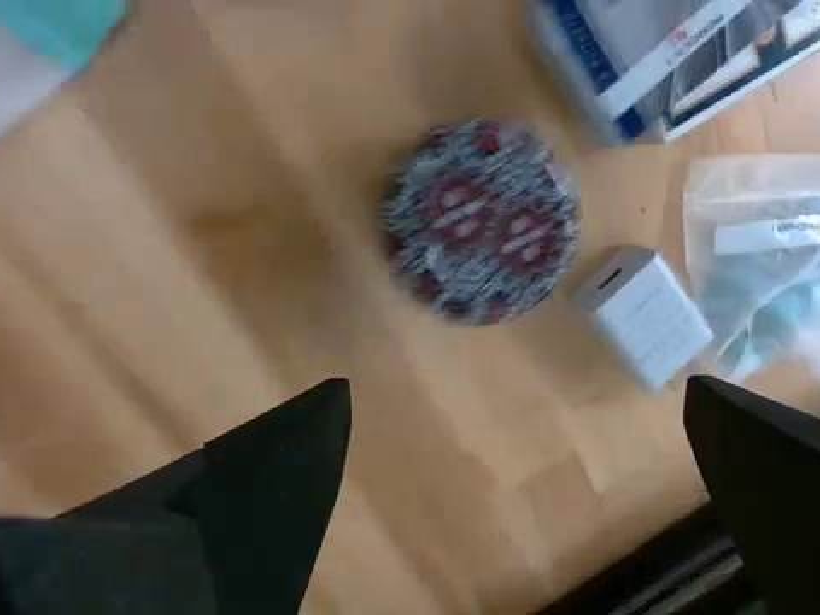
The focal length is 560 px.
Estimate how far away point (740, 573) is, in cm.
27.4
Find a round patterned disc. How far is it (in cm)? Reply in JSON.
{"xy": [480, 207], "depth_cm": 16.2}
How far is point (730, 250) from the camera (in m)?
0.227
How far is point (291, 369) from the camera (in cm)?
19.4
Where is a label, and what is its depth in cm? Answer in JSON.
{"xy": [819, 229], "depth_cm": 23.4}
